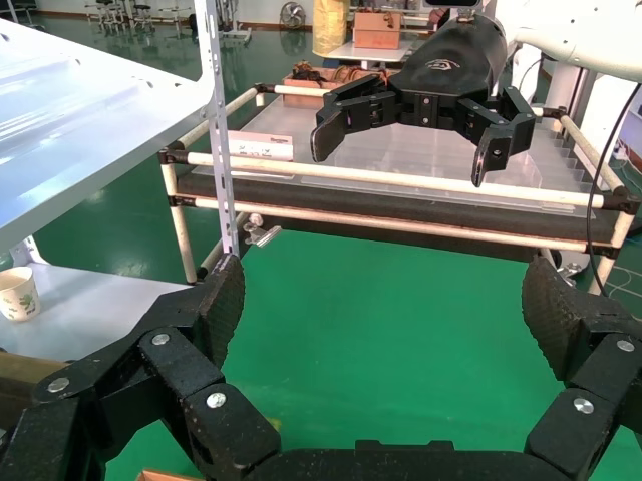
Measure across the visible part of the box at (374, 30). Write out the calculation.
Real span ≈ 29.3 cm
Edge pixels: (353, 30), (399, 30)
Span in pixels = 399 - 353 = 46 px
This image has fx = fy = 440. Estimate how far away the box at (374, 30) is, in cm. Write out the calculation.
Depth = focal length · real span / span in pixels = 440 · 29.3 / 46 = 280.3 cm
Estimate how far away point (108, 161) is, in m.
0.43
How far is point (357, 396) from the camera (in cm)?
53.0
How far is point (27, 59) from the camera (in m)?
0.60
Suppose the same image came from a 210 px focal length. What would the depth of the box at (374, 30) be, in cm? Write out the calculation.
Depth = focal length · real span / span in pixels = 210 · 29.3 / 46 = 133.8 cm
